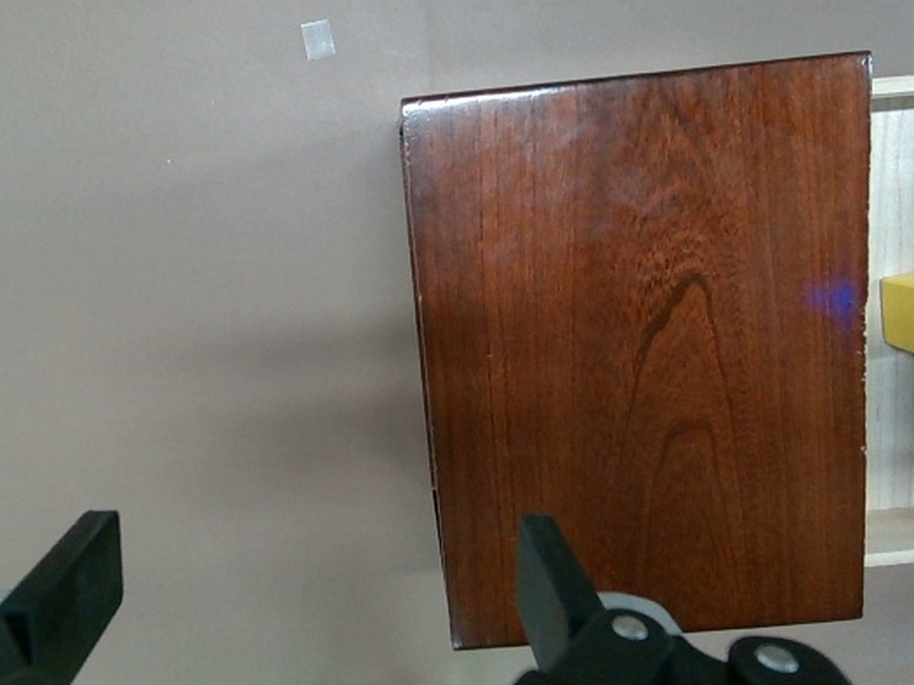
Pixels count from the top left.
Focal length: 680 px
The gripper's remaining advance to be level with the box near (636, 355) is 9 inches.
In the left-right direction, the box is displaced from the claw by 7 inches to the right.
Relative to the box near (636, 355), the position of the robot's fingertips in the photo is lower.
